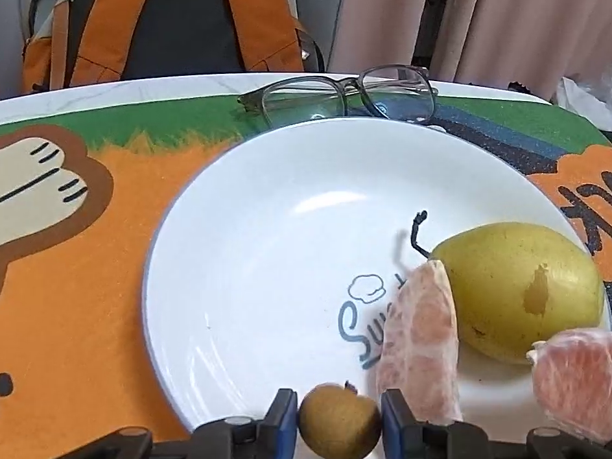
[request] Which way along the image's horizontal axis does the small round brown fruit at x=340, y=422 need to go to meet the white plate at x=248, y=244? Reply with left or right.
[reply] Left
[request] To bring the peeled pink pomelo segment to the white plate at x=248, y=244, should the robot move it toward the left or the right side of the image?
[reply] Left
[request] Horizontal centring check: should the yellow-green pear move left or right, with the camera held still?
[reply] Left
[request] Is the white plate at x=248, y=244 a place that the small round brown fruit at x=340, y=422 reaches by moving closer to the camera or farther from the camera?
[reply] Farther
